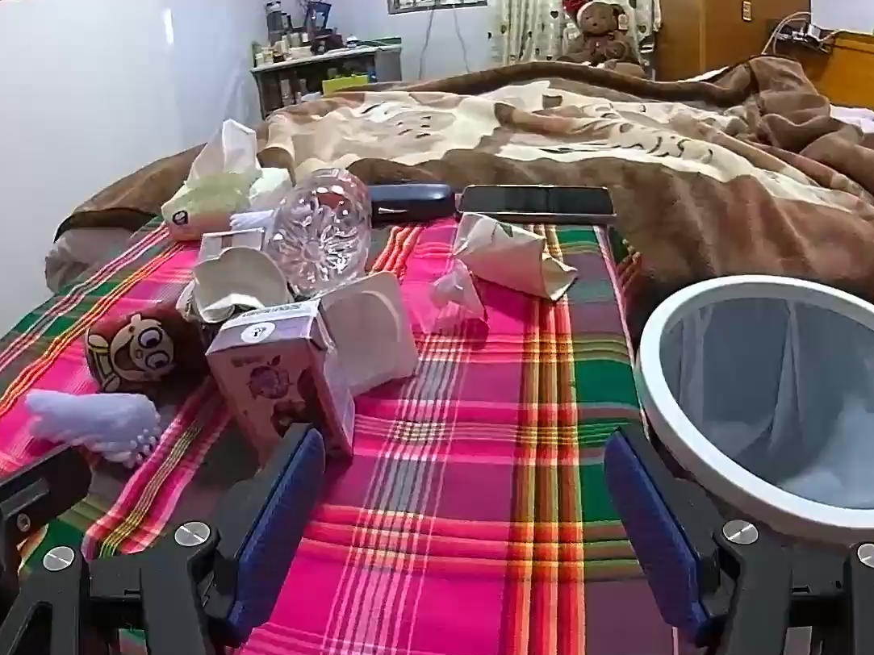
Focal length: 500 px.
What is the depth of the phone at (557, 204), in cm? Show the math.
Real size ~ 15.5 cm
Edge pixels: (459, 202), (612, 206)
Size in pixels = sqrt((612 - 459)**2 + (206 - 202)**2) = 153 px
Distance from the camera = focal length * real size / size in pixels = 500 * 15.5 / 153 = 50.7 cm
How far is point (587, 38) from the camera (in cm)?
229.1
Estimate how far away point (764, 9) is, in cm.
148.5
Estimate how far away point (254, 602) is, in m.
0.068
